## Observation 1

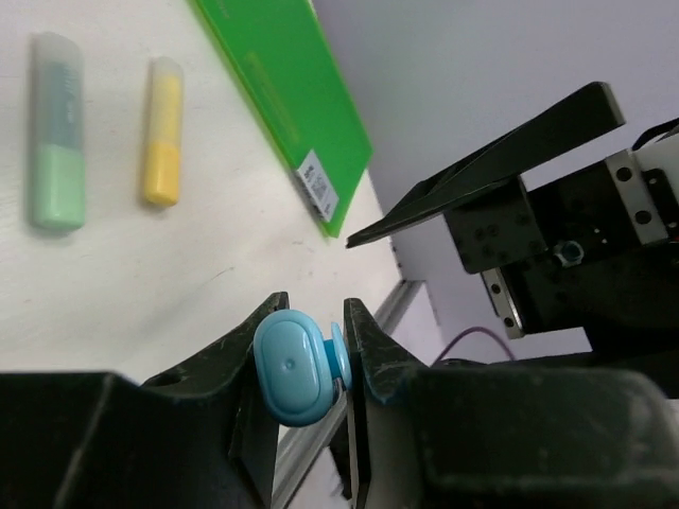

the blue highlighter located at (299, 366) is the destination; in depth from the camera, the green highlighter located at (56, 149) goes closer
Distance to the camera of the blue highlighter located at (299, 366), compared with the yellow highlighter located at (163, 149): closer.
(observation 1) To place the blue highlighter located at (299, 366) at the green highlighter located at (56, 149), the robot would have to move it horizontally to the left in the image.
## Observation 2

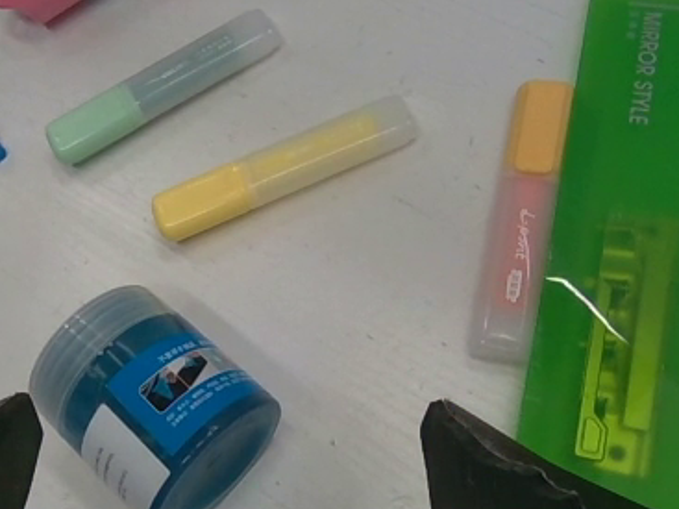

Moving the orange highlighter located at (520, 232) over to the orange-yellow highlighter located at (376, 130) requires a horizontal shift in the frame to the left.
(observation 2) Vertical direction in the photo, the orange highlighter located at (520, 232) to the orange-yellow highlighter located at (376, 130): up.
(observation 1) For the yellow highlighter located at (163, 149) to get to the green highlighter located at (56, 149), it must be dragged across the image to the left.
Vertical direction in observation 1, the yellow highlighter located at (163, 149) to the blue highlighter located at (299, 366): down.
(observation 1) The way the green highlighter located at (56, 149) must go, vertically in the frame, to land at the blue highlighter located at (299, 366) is down.
